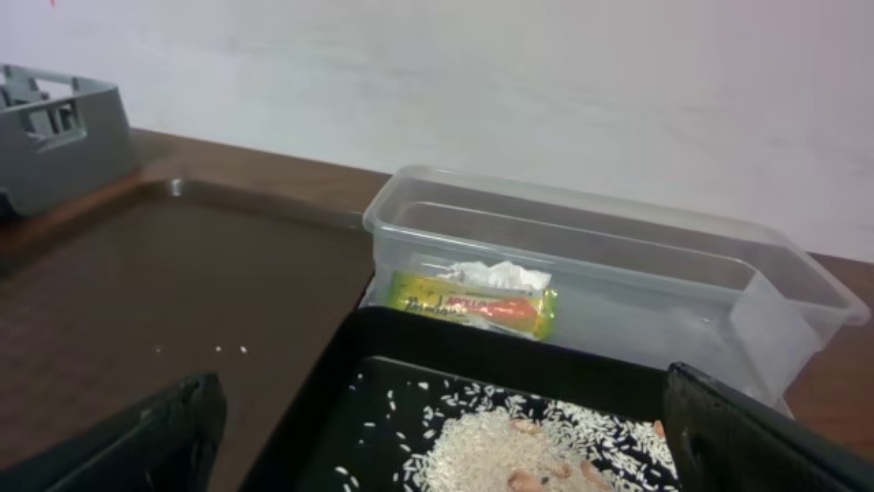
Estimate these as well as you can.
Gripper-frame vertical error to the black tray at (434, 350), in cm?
Down 12.9 cm.
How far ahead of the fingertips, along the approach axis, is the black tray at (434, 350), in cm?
18.5 cm.
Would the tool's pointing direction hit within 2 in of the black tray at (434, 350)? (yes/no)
No.
